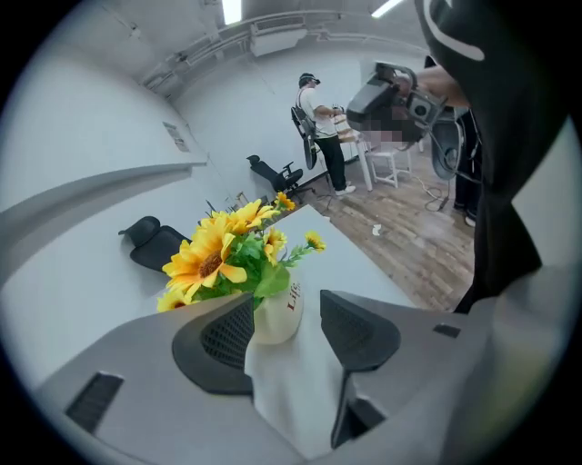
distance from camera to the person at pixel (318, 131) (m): 1.42
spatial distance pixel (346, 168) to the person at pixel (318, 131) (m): 1.52
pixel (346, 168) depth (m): 2.67
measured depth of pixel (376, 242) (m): 1.06
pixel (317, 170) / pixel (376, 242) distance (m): 2.13
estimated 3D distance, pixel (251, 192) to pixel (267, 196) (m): 0.34
